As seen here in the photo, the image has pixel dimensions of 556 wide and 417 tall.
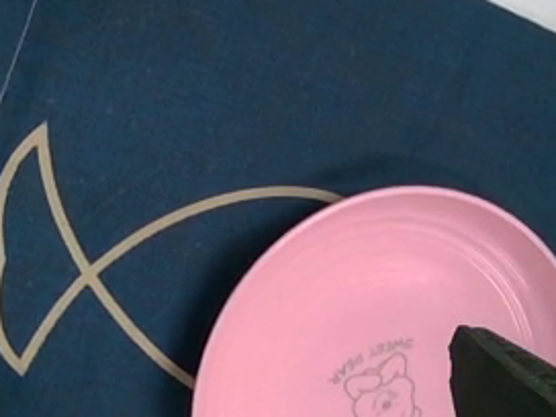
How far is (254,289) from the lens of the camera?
33.0 centimetres

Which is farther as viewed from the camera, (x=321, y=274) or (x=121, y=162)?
(x=321, y=274)

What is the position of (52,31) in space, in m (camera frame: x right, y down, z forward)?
(-0.090, -0.070, 0.319)

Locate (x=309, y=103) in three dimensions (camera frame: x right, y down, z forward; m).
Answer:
(0.014, -0.046, 0.357)

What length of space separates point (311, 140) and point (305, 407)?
4.72 inches

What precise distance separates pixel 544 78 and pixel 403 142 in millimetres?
84

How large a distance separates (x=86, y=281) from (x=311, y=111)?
0.123 meters

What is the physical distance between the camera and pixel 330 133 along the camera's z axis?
1.185ft

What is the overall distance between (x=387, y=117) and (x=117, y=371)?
0.542 ft

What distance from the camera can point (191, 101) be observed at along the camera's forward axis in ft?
1.113

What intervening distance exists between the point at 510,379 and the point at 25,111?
0.246 m

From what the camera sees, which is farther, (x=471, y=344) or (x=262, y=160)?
(x=262, y=160)

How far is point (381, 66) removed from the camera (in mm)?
369

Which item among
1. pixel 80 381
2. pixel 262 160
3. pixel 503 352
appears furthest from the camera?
pixel 262 160

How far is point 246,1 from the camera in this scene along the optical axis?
347 mm

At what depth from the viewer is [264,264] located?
12.86 inches

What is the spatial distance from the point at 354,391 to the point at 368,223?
0.255 ft

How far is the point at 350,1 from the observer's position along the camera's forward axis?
1.195ft

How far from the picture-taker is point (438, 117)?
38.0cm

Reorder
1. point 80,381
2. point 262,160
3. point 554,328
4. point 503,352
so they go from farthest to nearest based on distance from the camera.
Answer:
point 554,328
point 262,160
point 80,381
point 503,352

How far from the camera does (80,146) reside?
0.324m

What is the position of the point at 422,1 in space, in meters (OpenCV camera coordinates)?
(0.066, -0.095, 0.377)

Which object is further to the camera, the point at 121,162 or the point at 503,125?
the point at 503,125
